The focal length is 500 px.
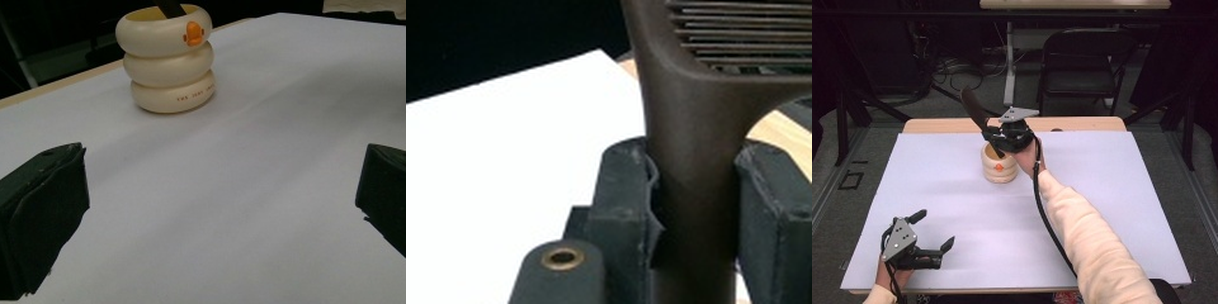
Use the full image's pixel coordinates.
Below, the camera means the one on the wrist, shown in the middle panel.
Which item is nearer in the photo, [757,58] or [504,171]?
[757,58]

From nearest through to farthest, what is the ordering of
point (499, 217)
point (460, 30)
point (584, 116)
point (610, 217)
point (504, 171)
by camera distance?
1. point (610, 217)
2. point (499, 217)
3. point (504, 171)
4. point (584, 116)
5. point (460, 30)

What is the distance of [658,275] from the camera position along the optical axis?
0.09 m

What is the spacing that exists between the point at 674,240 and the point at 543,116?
32.2 centimetres

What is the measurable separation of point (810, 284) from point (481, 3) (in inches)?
25.33

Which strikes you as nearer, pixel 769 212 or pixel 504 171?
pixel 769 212

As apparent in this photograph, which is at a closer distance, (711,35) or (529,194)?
(711,35)

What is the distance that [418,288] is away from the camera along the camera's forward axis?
0.919ft

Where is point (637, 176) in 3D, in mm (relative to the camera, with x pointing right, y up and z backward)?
(5, -4, -85)

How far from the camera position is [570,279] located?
0.07 meters

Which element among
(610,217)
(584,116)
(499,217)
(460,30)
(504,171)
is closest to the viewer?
(610,217)

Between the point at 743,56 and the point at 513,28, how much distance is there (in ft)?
2.10

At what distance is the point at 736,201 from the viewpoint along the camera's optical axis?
9.0 centimetres

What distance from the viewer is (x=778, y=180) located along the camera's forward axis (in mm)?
80

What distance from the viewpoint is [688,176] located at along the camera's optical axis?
0.09 m

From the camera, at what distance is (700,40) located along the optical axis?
0.08m

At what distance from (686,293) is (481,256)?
225mm

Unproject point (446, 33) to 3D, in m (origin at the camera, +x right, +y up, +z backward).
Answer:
(-0.202, 0.149, -0.644)

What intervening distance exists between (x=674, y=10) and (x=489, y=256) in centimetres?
24.2

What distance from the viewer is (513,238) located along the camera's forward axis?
30.7 cm

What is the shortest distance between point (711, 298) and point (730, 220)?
0.01 m

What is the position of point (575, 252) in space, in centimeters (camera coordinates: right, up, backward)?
(-0.4, -1.4, -7.0)

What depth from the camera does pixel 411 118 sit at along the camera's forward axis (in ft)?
1.33
